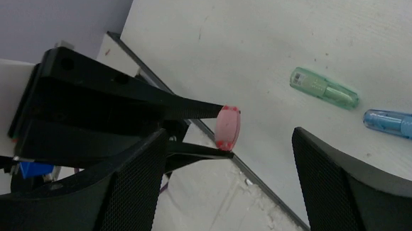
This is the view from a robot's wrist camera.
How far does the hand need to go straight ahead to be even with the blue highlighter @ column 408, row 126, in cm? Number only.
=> 6.2
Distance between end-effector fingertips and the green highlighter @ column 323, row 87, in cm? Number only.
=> 20.2
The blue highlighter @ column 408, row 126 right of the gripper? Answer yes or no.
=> yes
